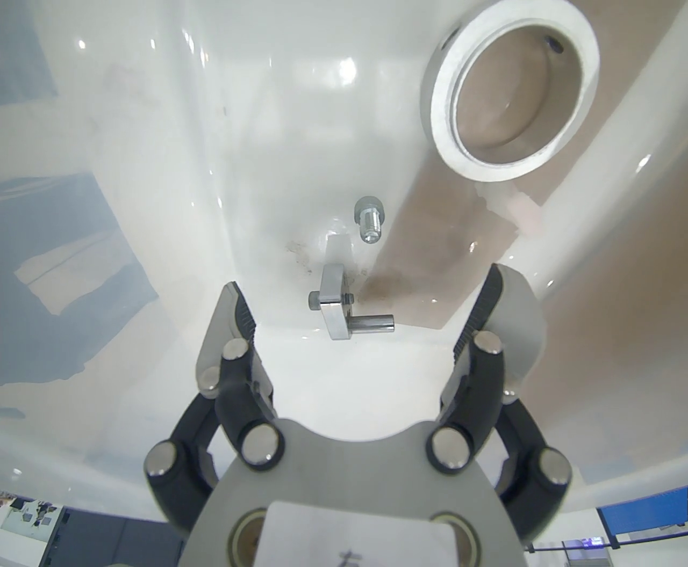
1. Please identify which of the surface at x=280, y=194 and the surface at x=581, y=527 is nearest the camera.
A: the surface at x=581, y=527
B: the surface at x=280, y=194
B
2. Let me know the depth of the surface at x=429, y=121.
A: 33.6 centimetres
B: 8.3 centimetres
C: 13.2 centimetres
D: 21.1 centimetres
B
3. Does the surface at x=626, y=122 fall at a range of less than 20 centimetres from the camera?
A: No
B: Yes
B
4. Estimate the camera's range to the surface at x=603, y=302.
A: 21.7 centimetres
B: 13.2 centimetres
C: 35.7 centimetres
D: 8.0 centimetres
B
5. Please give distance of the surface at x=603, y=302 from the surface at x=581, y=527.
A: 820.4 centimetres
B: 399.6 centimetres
B
